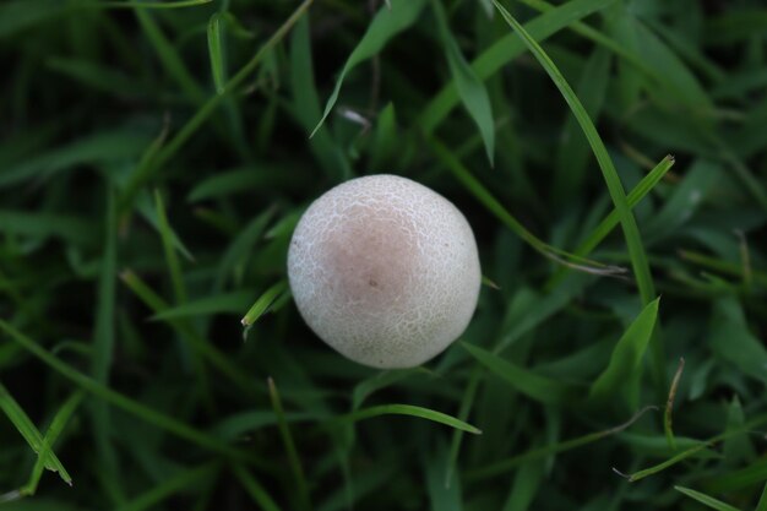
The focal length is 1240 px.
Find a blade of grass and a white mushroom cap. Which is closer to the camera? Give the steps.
Blade of grass: pixel (105, 352), depth ≈ 28.9 cm
White mushroom cap: pixel (384, 271), depth ≈ 24.1 cm
Comparison: 24.1 < 28.9
Answer: white mushroom cap
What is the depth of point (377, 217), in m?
0.244
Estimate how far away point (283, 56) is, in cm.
29.6
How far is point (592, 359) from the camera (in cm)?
28.4
